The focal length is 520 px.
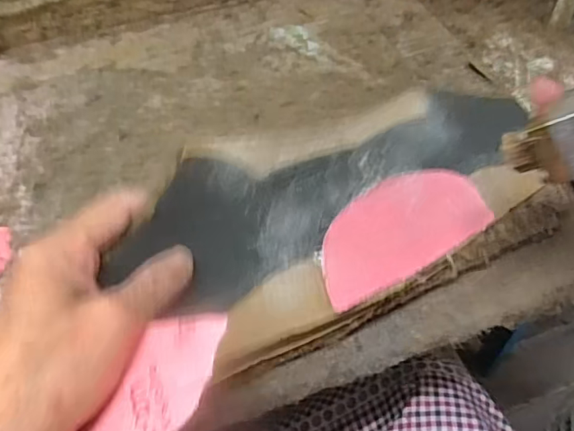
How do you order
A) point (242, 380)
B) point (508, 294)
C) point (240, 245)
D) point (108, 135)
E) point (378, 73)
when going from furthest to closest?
point (378, 73) > point (108, 135) > point (508, 294) > point (242, 380) > point (240, 245)

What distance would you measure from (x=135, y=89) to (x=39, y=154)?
11.1cm

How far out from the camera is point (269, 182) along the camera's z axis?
0.298 metres

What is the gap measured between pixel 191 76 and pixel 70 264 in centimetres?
33.4

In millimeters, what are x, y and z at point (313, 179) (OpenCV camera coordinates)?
(16, -22, 314)

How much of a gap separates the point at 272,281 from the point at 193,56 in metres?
0.331

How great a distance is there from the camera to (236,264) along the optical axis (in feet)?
0.939

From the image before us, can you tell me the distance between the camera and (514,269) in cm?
37.7

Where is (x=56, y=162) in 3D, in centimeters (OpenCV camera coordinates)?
(-19.7, -4.5, 44.4)

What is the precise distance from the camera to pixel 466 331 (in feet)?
1.149

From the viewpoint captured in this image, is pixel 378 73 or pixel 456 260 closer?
pixel 456 260

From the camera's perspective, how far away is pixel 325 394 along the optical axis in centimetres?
54.9

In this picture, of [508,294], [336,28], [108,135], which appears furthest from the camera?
[336,28]

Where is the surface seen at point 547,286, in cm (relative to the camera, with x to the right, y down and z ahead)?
(18.5, 5.1, 37.0)

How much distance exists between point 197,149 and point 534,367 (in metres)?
0.983

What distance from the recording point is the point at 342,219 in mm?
320

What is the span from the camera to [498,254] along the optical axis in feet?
1.215

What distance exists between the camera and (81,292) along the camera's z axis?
0.751 feet

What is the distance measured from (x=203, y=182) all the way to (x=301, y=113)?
0.226 m

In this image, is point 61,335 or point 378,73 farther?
point 378,73

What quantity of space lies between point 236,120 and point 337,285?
0.220 m

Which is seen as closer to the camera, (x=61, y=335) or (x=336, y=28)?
(x=61, y=335)

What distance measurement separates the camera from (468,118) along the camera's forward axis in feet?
1.236
